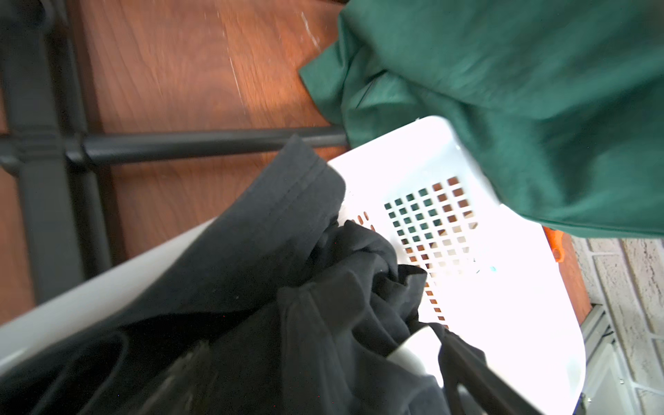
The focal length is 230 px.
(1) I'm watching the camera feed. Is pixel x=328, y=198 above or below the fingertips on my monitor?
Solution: In the 2D image, pixel x=328, y=198 is above the fingertips.
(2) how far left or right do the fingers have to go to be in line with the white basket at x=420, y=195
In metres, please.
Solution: Best guess: 0.090 m right.
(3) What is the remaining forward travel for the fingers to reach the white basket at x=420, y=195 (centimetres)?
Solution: Around 14.5 cm forward.
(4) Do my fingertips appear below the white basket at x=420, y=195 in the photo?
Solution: Yes.
